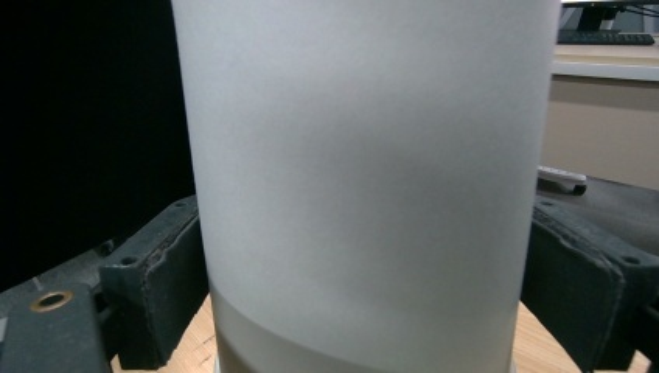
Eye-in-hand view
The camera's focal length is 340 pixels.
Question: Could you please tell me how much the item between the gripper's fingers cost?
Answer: I can't tell from the photo.

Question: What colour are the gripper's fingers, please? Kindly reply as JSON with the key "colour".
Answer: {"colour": "black"}

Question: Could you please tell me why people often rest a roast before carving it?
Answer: Resting lets the juices settle back into the meat, so it stays moister when carved.

Question: Distance of pixel (645,268) relative to the beige cabinet at (606,117) in centimeters?
Answer: About 137.0 centimeters apart.

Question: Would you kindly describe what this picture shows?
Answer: A pale, smooth, cup-like object fills the middle of the view between two dark gripper fingers, with a wooden surface below and part of a desk with a keyboard in the background.

Question: Work out whether the wooden counter at (544,342) or the beige cabinet at (606,117) is the more distant one.
Answer: That would be the beige cabinet.

